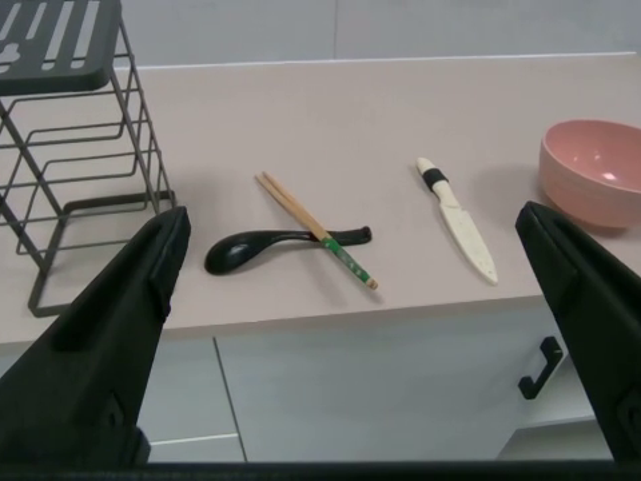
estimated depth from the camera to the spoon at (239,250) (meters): 0.406
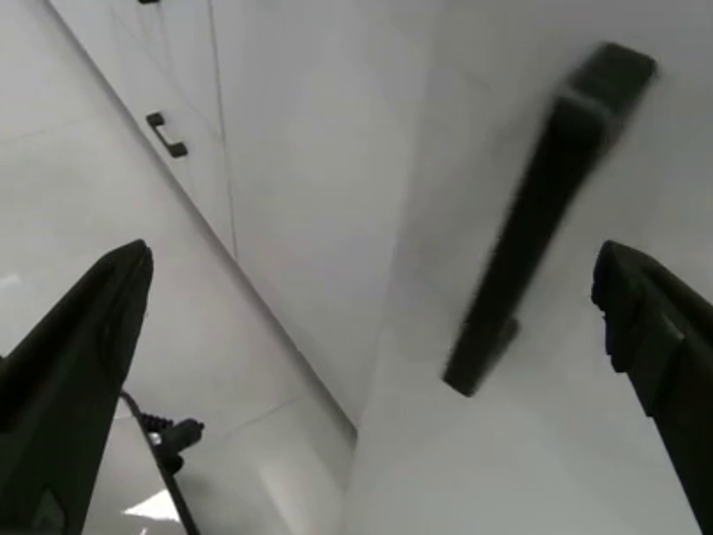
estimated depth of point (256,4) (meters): 0.447
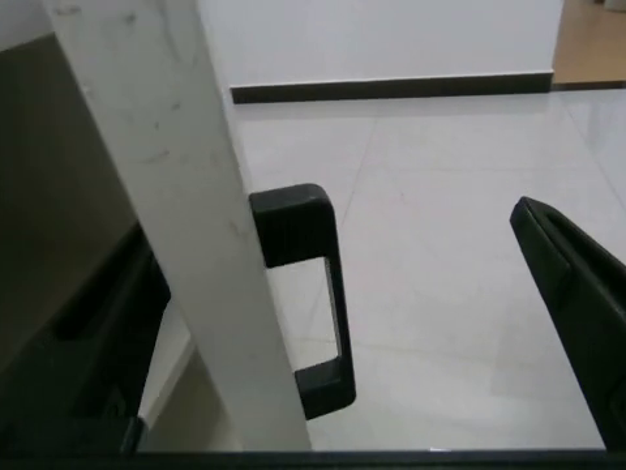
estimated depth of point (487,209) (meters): 1.080
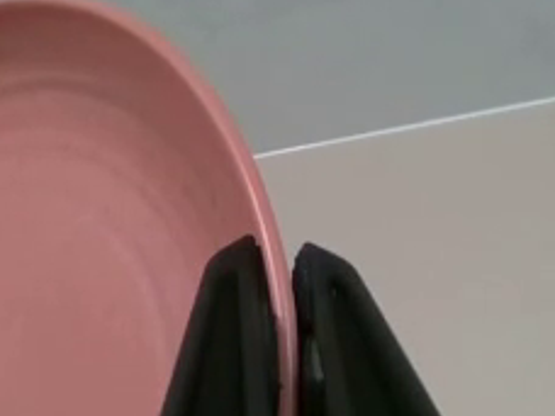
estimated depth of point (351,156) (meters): 0.732
